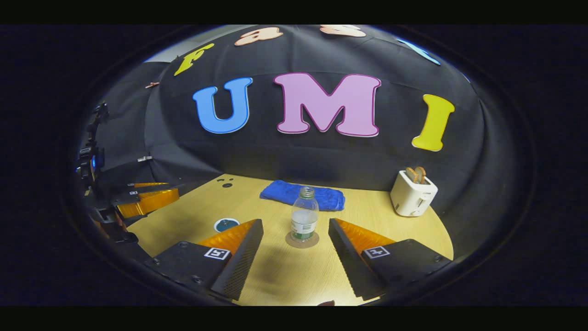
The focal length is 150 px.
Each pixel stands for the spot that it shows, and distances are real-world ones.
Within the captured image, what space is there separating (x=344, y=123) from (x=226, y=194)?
24.79 inches

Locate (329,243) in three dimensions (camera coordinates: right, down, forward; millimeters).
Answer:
(102, 249, 371)

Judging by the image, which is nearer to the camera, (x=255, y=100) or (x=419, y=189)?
(x=419, y=189)

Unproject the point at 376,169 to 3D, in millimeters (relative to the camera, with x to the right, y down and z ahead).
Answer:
(391, 4, 621)

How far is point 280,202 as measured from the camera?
59.5cm

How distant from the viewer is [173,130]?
20.89 inches

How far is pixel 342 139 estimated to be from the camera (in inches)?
22.92

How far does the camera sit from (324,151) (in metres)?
0.628

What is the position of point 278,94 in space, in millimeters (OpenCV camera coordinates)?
(-69, -349, 535)

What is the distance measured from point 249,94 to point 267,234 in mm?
625

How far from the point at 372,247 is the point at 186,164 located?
846mm

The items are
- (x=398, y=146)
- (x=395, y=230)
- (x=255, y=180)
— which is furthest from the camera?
(x=255, y=180)

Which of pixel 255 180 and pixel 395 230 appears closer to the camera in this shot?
pixel 395 230

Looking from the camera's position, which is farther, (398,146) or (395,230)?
(398,146)

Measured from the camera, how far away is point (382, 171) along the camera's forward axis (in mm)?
617

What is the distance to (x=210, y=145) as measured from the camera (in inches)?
24.74

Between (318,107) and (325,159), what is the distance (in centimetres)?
25.9

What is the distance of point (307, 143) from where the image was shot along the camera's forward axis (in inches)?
24.47

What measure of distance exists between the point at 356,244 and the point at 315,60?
65.1 cm

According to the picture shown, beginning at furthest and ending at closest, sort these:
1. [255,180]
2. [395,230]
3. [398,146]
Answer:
[255,180], [398,146], [395,230]

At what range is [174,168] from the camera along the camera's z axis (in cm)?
60.4

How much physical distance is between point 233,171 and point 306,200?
56.6 centimetres

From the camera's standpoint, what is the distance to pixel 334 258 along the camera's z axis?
1.026ft
